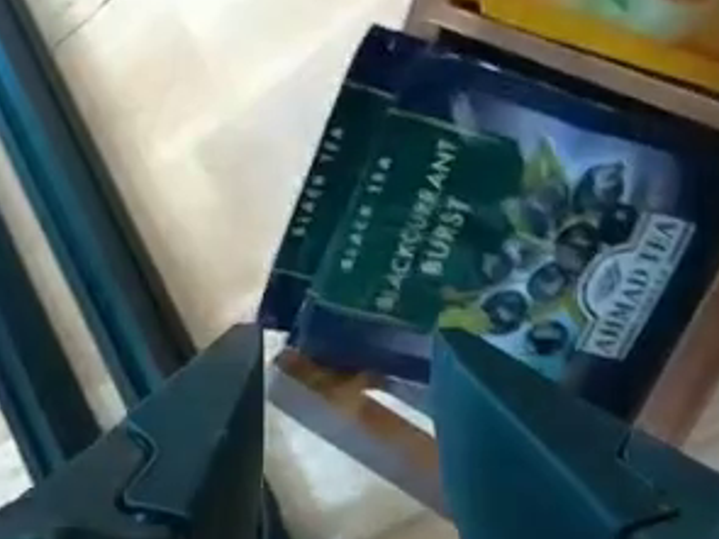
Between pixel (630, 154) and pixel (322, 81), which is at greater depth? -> pixel (322, 81)
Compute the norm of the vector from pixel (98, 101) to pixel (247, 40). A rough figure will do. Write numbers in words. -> six centimetres
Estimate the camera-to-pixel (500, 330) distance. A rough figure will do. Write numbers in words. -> fifteen centimetres
